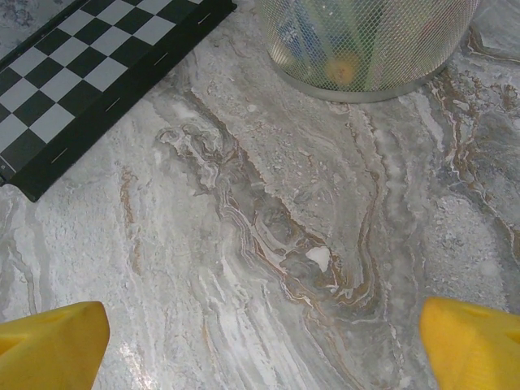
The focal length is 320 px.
Going 57 centimeters along the direction the fingers point: short of the black-and-white checkerboard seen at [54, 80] still? Return JSON.
Answer: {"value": false}
How far must I push the gripper forward so the fingertips line up with the chessboard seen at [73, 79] (cm)? Return JSON.
Answer: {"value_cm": 31.6}
lateral offset of the chessboard from the gripper fingers (cm)? Return JSON. Count right as positive.
Answer: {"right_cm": -21.6}
Do we move right or left to line up with the black-and-white checkerboard? Return JSON.
Answer: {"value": "left"}
For the tool to point directly at the black-and-white checkerboard, does it move up or down in the camera picture? Return JSON.
Answer: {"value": "up"}
